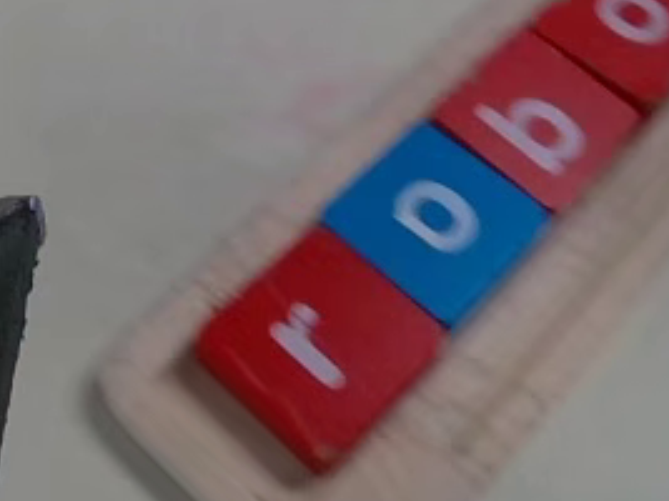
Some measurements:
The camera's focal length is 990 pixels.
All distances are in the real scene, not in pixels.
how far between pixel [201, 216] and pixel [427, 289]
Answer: About 0.043 metres.
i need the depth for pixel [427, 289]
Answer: About 0.168 metres.
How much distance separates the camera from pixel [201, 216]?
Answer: About 0.180 metres.
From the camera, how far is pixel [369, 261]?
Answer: About 0.170 metres.
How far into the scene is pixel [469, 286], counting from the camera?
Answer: About 0.169 metres.
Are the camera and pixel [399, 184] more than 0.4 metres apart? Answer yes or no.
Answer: No.
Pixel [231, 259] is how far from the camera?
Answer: About 0.175 metres.
